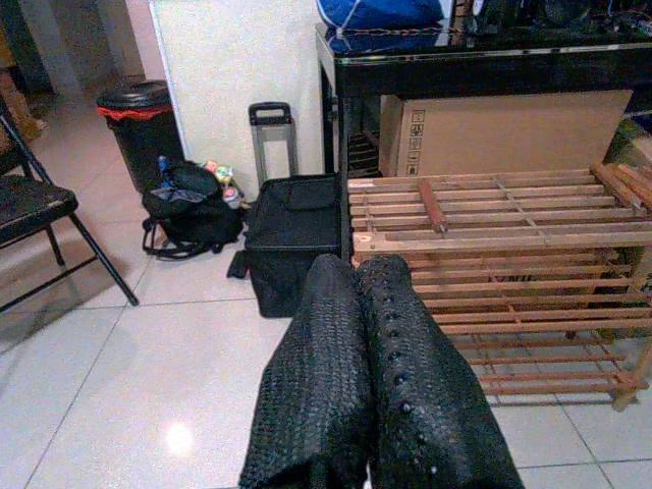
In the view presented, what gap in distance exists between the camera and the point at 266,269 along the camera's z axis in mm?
1034

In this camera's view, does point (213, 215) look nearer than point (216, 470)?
No

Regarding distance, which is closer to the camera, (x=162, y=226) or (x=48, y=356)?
(x=48, y=356)

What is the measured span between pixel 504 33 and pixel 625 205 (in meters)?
0.400

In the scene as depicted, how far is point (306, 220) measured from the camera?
1.115 meters

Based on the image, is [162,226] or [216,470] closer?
[216,470]

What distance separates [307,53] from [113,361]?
3.450ft

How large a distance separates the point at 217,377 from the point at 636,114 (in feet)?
3.678

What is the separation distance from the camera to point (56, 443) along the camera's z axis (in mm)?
853

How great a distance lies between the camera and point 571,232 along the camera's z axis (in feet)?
2.083

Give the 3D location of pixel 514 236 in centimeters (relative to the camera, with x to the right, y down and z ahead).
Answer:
(29.0, -0.1, 63.0)

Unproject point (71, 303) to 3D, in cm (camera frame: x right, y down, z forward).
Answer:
(-74.4, 19.2, 120.9)

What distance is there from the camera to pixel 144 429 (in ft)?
2.841

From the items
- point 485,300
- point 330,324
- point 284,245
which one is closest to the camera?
point 330,324

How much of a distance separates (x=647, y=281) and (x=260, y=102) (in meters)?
1.165

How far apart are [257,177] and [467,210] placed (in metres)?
0.975

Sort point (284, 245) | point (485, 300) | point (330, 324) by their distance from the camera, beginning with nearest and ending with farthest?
point (330, 324) < point (485, 300) < point (284, 245)

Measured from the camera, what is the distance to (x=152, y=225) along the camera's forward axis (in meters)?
1.373

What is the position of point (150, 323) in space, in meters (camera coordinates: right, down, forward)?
(-0.476, 0.233, 1.121)

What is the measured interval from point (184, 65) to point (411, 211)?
1.024 meters

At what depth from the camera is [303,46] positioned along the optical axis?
1.308 meters

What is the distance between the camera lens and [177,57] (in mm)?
1342

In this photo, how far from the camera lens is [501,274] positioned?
2.752 feet
